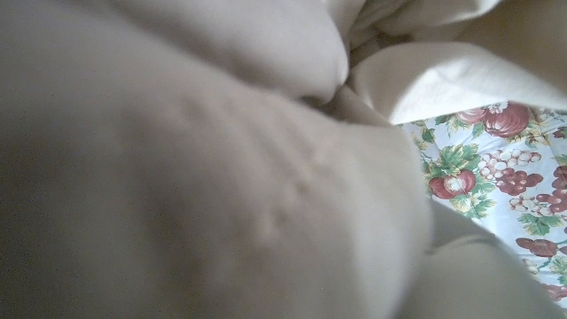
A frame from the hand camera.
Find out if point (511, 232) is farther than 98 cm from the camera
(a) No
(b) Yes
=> a
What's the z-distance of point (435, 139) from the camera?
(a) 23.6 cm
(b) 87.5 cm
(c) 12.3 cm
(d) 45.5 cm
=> d
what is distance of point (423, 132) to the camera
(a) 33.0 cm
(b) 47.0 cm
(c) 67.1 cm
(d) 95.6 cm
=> b
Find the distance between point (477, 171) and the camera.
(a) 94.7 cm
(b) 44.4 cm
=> b
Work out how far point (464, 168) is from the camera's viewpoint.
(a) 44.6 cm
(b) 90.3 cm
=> a
